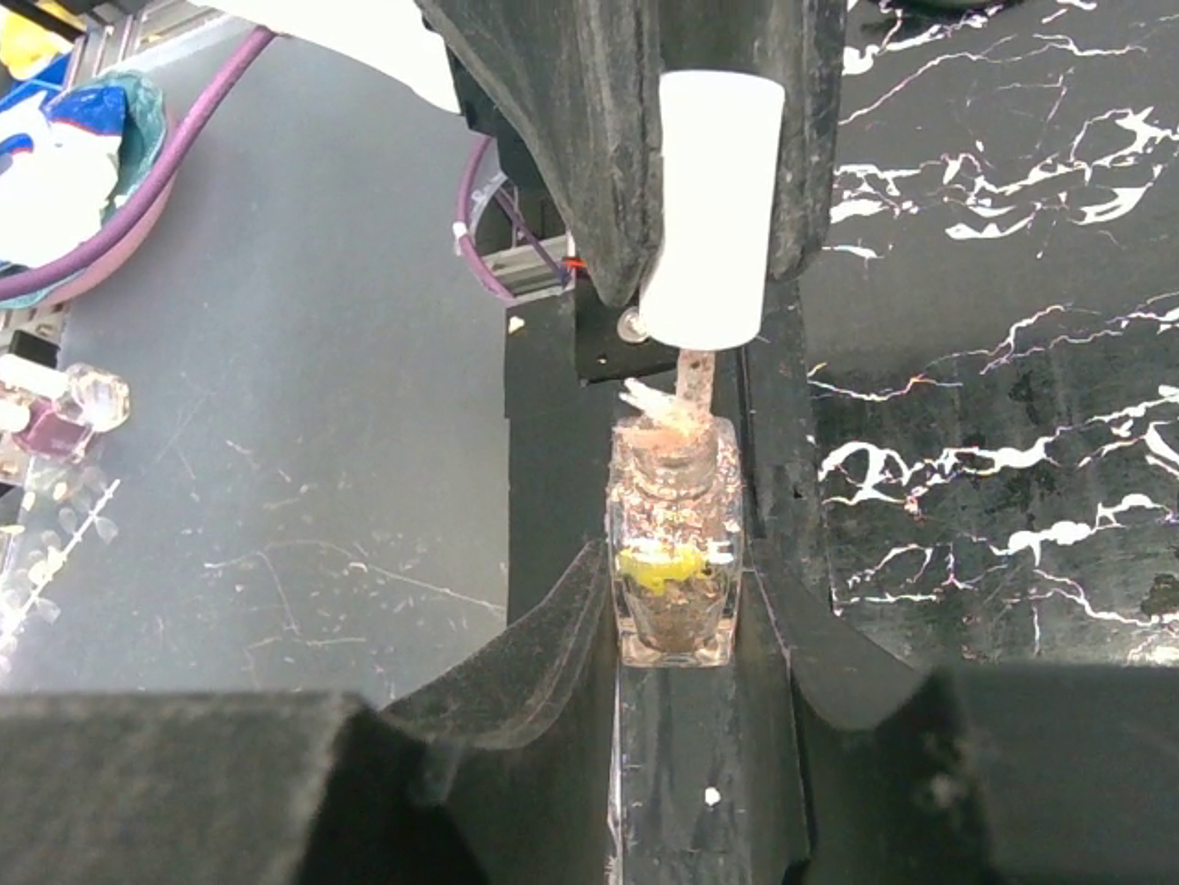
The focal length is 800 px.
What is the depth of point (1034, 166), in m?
0.346
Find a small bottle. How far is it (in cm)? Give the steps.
Position in the image: (69, 404)
Edges: (28, 450), (54, 371)
Span in the image = sqrt((54 - 28)**2 + (450 - 371)**2) = 83 px
Real span ~ 5.4 cm
Depth = focal length * real span / span in the image = 800 * 5.4 / 83 = 52.0 cm
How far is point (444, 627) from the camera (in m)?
0.378
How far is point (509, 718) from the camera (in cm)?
7.1
